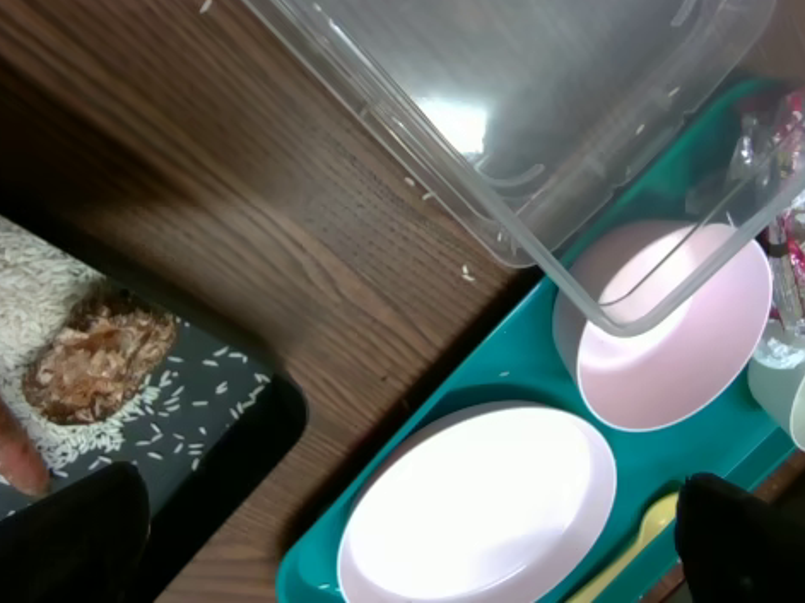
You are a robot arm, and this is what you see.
How far in the gripper's pointing direction does the pink bowl at x=653, y=374 lie beyond the fingertips?
1. 8.2 inches 2. 3.7 inches
-> 1
I need to line up with the pink bowl at x=653, y=374. How far sideways?
1. 5.7 inches right 2. 5.7 inches left
-> 1
